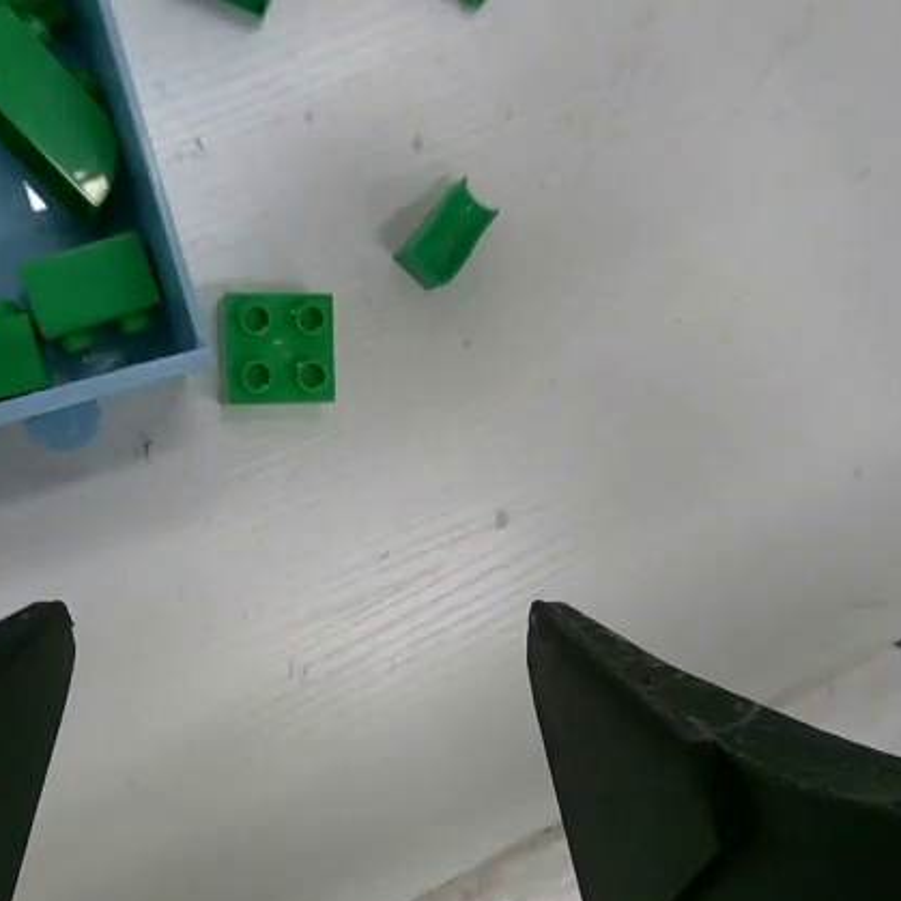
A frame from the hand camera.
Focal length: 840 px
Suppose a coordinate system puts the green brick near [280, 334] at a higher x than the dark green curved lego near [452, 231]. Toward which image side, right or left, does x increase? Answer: left
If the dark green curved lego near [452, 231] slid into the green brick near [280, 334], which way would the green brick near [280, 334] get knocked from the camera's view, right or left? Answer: left
